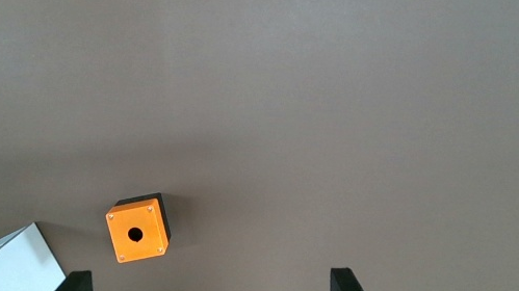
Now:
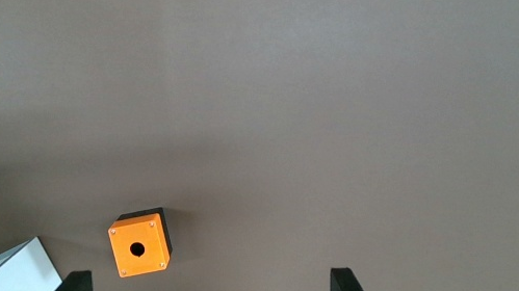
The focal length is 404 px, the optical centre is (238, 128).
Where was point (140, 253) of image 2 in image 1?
[138, 238]
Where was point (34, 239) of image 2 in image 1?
[31, 225]
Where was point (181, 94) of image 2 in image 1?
[179, 77]
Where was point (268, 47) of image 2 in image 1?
[268, 29]
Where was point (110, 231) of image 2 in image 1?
[108, 216]
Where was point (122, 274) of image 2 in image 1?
[120, 260]
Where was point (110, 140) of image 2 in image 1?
[107, 125]
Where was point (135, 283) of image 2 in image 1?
[134, 268]
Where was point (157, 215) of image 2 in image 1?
[155, 200]
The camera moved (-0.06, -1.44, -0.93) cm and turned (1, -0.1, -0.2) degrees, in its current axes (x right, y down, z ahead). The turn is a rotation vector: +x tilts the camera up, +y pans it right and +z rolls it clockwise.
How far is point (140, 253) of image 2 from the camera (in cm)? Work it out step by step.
Same point in image 1: (138, 238)
Lens distortion: small
With the camera's turn undone = (138, 238) rotated by (-1, 0.1, 0.2) degrees = (138, 245)
Parallax in y = 245 - 253 = -8 px, too small to triangulate
Depth ~ 59.7 cm
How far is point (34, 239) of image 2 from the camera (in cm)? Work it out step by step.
Same point in image 1: (31, 225)
Lens distortion: small
With the camera's turn undone = (31, 225) rotated by (-1, 0.1, 0.2) degrees = (31, 232)
Parallax in y = 232 - 239 = -7 px, too small to triangulate
Depth ~ 64.0 cm
